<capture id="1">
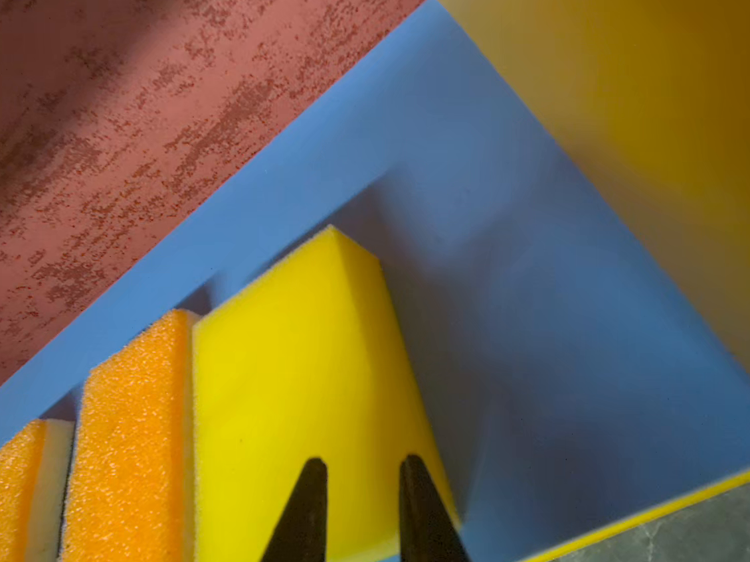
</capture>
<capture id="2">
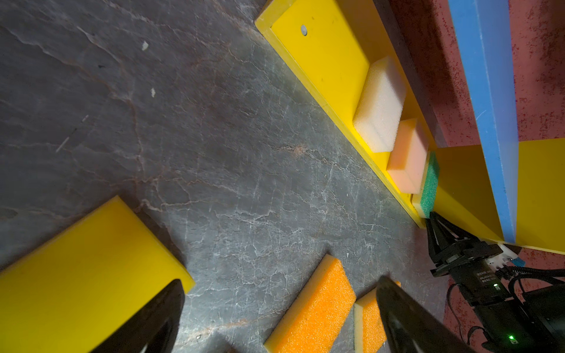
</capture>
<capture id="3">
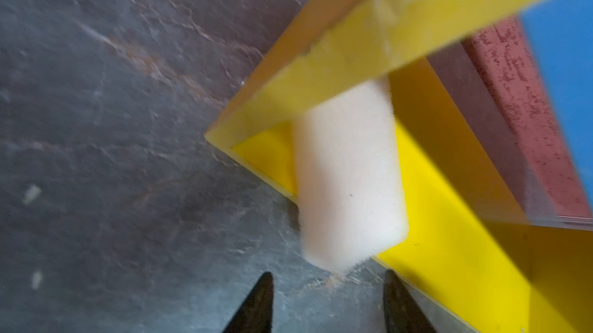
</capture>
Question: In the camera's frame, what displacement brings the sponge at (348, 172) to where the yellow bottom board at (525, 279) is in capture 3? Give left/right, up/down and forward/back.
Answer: right by 294 mm / down by 178 mm / forward by 231 mm

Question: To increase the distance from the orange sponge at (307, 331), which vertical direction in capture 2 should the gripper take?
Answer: up

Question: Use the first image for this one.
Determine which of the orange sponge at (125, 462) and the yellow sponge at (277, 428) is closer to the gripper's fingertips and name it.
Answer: the yellow sponge

